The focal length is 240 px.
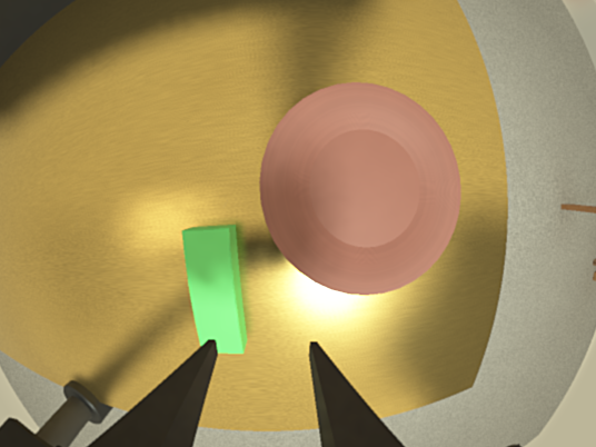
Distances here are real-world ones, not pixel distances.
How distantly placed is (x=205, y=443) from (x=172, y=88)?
1.957 metres

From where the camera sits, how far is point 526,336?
112.4 cm

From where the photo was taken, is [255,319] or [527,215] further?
[527,215]

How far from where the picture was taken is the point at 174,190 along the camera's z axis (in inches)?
7.55

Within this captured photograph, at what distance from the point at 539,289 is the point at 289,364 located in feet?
6.608

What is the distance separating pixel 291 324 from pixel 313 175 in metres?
0.133

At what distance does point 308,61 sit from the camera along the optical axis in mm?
185

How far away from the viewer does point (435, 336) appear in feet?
0.717

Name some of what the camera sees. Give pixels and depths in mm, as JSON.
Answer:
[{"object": "plate", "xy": [359, 188], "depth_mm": 195}, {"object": "block", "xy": [216, 286], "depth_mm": 177}]

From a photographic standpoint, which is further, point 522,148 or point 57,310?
point 522,148

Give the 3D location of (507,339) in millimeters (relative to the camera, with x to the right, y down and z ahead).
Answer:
(1497, 789, 1106)

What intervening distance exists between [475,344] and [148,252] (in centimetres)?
39.3

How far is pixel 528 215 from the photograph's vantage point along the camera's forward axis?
40.04 inches

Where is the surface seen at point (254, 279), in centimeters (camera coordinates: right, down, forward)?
(-3.8, 4.9, 20.3)

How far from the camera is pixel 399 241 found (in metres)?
0.199

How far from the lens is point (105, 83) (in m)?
0.175

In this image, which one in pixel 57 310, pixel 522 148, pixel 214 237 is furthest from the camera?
pixel 522 148

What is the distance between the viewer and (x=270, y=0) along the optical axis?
17.5 centimetres
